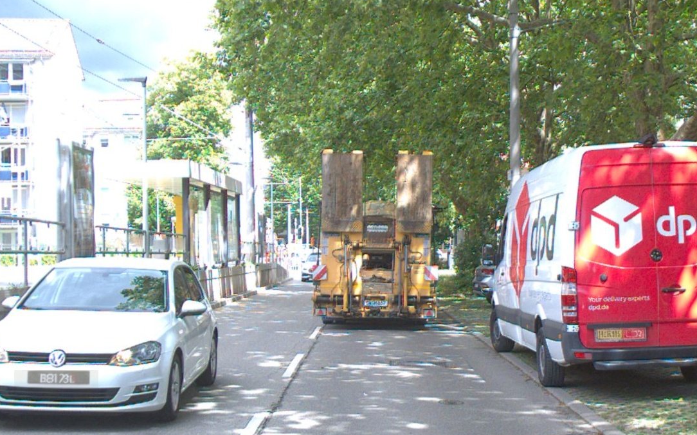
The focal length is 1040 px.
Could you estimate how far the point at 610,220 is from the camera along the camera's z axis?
1071cm

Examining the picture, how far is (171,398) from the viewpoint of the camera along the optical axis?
31.8ft

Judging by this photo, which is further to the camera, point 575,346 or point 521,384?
point 521,384

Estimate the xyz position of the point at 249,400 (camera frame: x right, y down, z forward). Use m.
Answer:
(-1.04, 1.85, 11.00)

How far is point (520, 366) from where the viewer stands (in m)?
14.3

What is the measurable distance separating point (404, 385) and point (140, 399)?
3.77m

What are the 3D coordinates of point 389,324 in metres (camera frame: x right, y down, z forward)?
(0.91, 2.28, 23.17)

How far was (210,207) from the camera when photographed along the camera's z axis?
100.0ft

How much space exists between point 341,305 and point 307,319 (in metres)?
3.79

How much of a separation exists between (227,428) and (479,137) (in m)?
15.3

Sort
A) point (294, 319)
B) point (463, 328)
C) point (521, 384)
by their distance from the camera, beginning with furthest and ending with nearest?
point (294, 319), point (463, 328), point (521, 384)

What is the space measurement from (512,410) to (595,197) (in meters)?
2.28

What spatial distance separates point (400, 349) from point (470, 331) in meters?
4.17

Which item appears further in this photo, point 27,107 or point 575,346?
point 27,107

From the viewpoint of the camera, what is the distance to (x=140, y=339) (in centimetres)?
963

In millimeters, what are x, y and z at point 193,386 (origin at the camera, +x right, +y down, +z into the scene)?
(-1554, 1615, 10411)

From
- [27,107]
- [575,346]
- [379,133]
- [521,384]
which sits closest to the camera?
[575,346]

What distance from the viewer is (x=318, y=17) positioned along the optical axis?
2089 cm

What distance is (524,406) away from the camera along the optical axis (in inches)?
416

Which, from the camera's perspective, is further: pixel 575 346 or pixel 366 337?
pixel 366 337

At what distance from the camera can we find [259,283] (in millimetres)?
41893

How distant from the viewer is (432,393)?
11550 mm

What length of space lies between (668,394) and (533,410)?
5.43 feet
